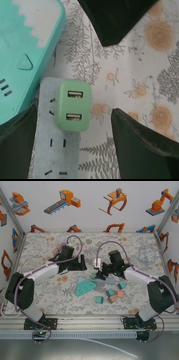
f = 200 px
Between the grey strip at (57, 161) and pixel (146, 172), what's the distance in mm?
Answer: 135 millimeters.
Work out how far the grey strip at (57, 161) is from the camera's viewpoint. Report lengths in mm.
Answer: 195 millimeters.
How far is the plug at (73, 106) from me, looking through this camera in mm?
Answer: 159 millimeters.
